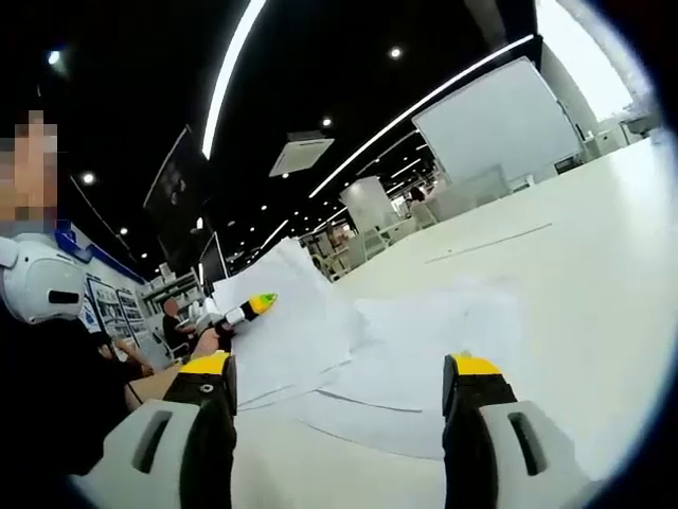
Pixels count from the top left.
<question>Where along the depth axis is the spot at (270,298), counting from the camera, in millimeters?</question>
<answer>377</answer>
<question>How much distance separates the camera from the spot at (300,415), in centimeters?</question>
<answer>16.1</answer>
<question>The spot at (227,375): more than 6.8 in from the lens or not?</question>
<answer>no</answer>
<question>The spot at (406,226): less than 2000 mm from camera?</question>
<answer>no</answer>
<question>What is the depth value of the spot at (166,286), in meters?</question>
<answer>3.605</answer>
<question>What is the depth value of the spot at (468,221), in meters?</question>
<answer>0.685</answer>
